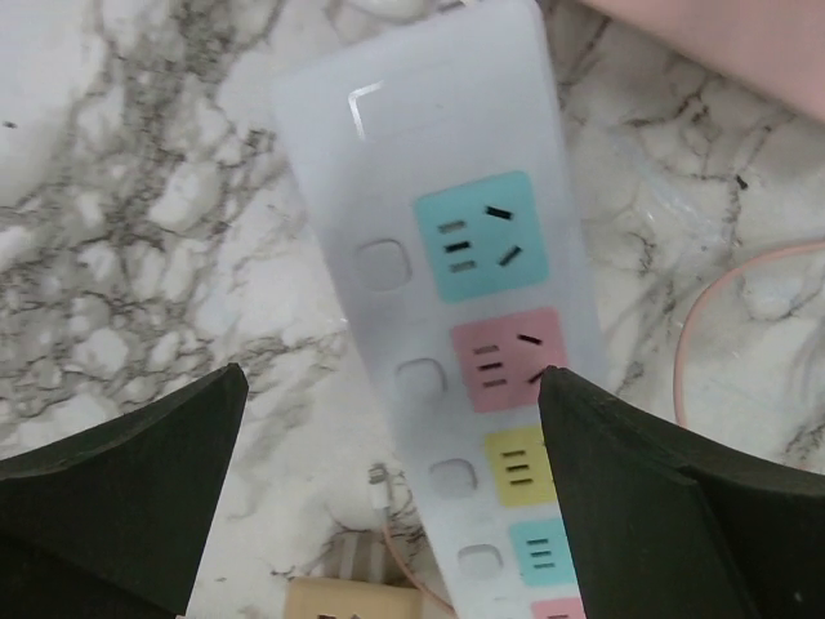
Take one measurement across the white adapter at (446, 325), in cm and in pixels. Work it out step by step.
True span ≈ 7.6 cm
Edge pixels: (356, 342), (592, 298)
Span in pixels = √((592 - 356)² + (342 - 298)²) = 240 px
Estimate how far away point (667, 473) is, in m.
0.075
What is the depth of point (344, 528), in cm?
25.7
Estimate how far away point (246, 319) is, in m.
0.232
